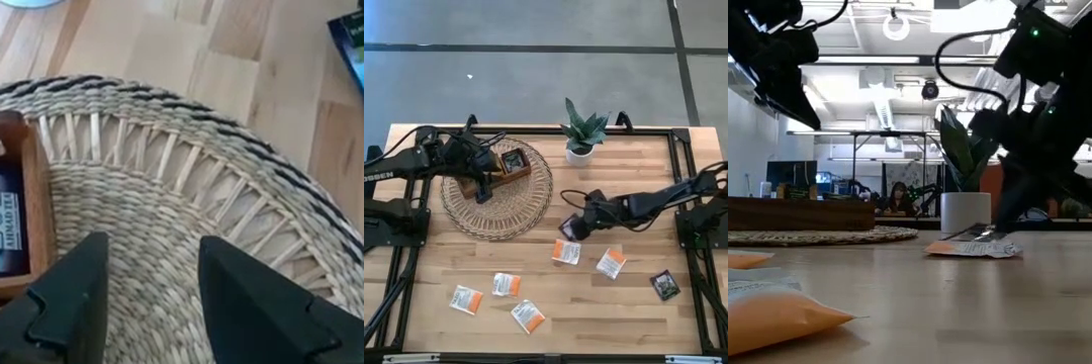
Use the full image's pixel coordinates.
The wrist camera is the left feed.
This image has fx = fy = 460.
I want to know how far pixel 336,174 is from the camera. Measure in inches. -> 12.0 inches
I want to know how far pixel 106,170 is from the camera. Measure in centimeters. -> 28.5 centimeters
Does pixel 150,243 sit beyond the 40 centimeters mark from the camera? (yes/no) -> no
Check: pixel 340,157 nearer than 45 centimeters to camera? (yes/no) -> yes
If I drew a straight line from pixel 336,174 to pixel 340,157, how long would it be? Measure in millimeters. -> 13 millimeters
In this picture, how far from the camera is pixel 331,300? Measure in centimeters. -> 26.7 centimeters
